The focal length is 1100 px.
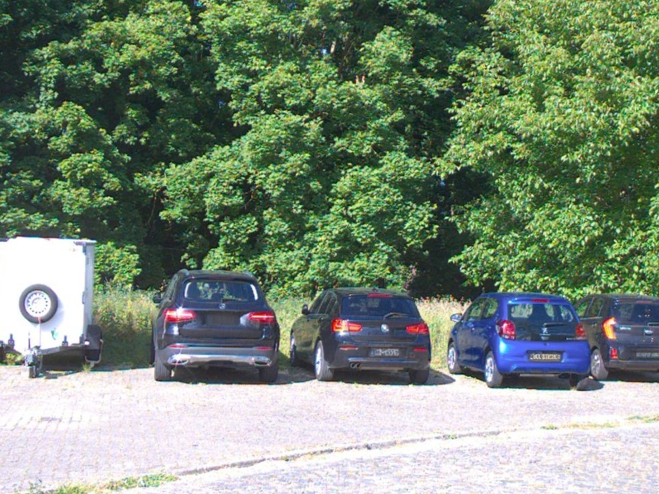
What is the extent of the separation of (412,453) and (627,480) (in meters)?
2.19

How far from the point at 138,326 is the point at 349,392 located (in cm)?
742

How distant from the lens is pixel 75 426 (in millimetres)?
11883

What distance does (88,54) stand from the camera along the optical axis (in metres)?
29.5

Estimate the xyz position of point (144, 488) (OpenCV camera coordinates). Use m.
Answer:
(-1.44, 1.79, 8.51)

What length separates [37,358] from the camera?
53.6ft

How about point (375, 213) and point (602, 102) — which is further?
point (375, 213)

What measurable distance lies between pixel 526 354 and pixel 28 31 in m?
17.5

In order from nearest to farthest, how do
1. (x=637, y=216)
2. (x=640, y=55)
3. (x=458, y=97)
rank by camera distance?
(x=640, y=55) → (x=637, y=216) → (x=458, y=97)

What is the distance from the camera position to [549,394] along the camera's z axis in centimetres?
1661

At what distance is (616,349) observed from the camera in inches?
746

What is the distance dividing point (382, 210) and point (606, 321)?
12849 mm

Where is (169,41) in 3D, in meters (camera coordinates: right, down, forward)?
(-4.30, -5.25, 29.68)

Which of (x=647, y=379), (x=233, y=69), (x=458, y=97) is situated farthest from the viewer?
(x=458, y=97)

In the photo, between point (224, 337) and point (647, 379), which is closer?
point (224, 337)

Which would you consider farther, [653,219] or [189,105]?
[189,105]

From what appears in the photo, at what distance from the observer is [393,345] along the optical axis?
1670cm

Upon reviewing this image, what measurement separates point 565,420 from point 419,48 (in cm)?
2540

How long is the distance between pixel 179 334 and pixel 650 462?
7.74 meters

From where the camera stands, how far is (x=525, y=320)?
56.4 feet

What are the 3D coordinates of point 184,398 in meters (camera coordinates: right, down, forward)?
(-1.91, 1.90, 14.43)

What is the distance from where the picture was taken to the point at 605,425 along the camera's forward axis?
524 inches

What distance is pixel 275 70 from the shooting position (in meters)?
29.8
